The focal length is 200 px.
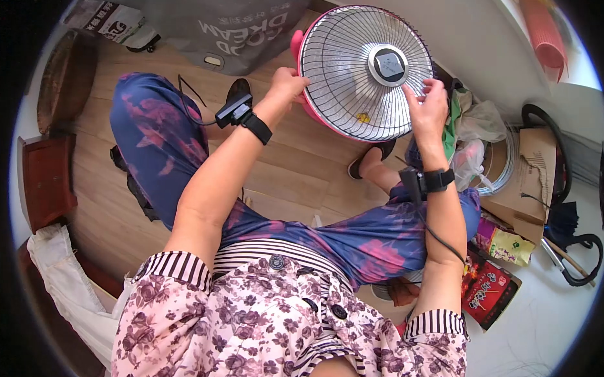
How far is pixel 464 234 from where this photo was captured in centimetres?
26.5

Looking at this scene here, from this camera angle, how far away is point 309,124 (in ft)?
2.346

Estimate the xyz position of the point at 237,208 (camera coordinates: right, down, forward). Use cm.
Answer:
(-12.8, 4.0, 38.2)

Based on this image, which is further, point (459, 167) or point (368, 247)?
point (459, 167)

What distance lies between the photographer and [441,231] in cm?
27.2

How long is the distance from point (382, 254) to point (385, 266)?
1.19 inches

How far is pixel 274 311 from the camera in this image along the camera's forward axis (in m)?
0.163

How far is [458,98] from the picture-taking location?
1.617 ft

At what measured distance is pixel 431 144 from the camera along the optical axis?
10.43 inches

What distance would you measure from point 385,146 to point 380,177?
161 mm

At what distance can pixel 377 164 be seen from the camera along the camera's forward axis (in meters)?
0.619

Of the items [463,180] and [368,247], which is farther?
[463,180]

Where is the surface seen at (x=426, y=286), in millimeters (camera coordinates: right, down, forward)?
(203, 164, 251)

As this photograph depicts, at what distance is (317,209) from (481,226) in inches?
37.33

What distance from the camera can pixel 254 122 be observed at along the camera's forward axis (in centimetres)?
29.3

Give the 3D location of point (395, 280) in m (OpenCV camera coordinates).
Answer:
(0.379, 0.380, 0.689)

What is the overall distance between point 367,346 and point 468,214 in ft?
1.081

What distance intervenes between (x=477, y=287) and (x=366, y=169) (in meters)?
1.030

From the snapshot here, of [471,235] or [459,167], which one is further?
[459,167]

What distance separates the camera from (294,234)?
38.6cm

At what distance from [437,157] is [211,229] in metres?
0.370
